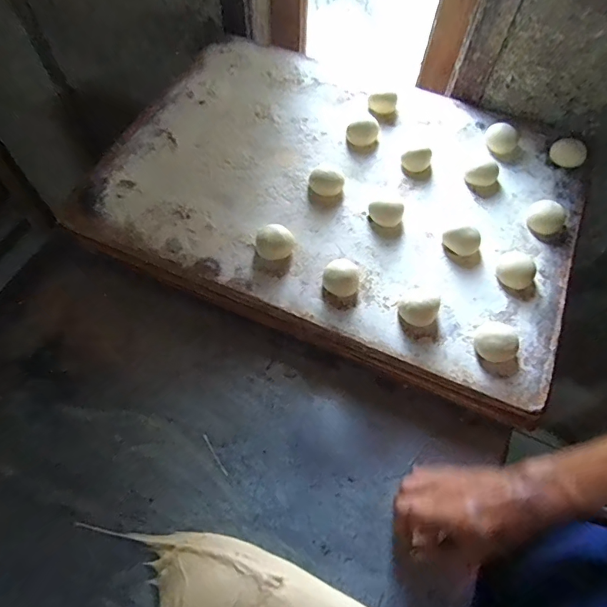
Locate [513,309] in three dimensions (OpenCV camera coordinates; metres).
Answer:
(0.236, 0.006, 0.499)

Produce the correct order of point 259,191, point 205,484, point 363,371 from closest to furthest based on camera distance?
1. point 205,484
2. point 363,371
3. point 259,191

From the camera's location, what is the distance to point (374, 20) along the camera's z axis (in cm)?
73.4

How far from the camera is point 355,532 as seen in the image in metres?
0.44

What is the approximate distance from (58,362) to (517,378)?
515mm

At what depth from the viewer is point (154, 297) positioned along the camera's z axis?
1.832ft

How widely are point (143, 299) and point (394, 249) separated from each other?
31.6 centimetres

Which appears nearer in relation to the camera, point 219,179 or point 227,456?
point 227,456

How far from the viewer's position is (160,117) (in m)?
0.64

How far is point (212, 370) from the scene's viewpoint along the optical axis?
518mm

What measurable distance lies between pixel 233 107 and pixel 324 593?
0.61m

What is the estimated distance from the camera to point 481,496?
41.4cm

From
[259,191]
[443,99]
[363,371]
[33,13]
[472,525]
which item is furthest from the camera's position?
[33,13]

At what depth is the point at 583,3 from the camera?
52.5 centimetres

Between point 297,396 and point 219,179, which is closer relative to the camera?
point 297,396

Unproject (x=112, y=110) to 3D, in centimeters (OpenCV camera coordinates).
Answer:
(-44.9, -45.3, 104.5)

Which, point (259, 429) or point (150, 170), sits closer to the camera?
point (259, 429)

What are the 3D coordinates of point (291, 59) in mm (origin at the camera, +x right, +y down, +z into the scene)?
(-19, -385, 702)

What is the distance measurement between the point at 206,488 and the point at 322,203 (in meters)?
0.36

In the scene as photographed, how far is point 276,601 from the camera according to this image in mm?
390

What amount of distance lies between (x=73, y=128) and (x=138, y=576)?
107.5cm

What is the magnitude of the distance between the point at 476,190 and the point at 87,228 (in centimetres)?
49.5

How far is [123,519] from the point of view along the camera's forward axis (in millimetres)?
442
